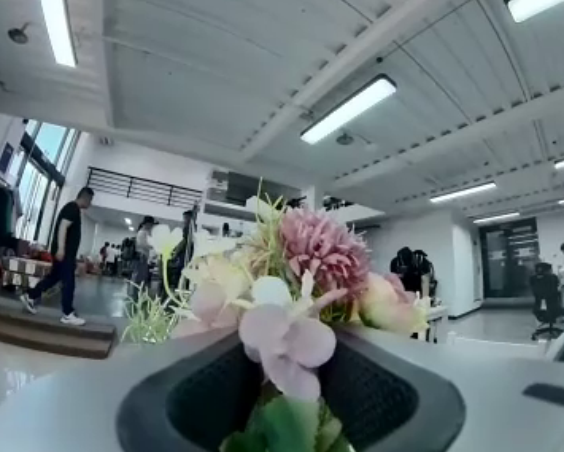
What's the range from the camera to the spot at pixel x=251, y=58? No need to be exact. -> Approximately 186 cm.
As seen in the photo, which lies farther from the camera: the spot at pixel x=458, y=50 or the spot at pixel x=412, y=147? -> The spot at pixel x=412, y=147.
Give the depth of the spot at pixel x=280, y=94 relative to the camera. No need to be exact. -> Approximately 236 cm.
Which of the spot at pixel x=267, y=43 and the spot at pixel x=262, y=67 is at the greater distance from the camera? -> The spot at pixel x=262, y=67.
